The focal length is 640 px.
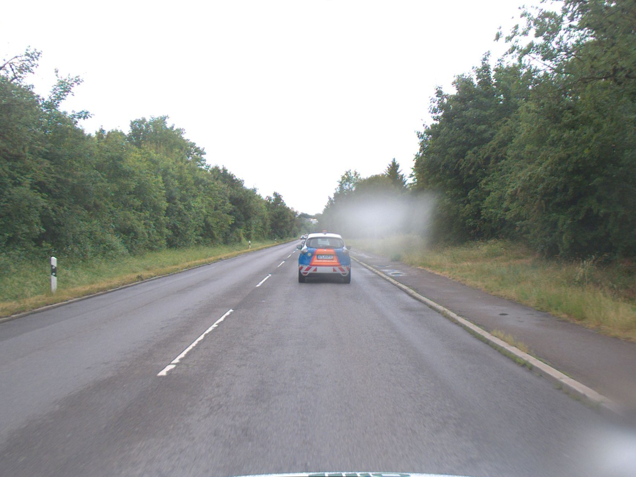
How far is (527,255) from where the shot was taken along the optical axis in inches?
1015

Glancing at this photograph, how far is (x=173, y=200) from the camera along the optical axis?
162ft

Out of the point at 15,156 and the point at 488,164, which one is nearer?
the point at 15,156

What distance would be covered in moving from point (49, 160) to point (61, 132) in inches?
74.3

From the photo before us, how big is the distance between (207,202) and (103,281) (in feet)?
126

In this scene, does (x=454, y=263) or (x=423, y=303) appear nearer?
(x=423, y=303)

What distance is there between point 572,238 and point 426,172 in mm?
16024

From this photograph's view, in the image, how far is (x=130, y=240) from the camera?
37.0 meters

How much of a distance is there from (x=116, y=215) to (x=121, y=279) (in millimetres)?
15607

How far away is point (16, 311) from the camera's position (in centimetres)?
1333

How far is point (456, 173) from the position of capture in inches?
1366

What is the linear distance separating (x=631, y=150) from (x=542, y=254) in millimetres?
6267

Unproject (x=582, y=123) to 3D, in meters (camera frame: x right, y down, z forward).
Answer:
(8.67, -3.61, 20.88)

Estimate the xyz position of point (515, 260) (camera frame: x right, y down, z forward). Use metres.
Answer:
(7.01, 0.77, 22.74)

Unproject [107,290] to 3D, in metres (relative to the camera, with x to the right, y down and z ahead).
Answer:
(-6.10, 1.45, 18.73)

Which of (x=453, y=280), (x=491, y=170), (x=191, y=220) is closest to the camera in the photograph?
(x=453, y=280)

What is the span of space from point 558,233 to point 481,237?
12.8 meters

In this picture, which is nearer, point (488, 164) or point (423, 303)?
point (423, 303)

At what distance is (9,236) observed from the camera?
2104cm

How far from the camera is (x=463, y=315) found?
472 inches

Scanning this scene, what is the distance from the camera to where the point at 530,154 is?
25081mm

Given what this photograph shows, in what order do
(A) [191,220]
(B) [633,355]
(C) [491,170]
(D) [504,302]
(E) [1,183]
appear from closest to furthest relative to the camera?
(B) [633,355] → (D) [504,302] → (E) [1,183] → (C) [491,170] → (A) [191,220]

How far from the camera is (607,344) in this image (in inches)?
350
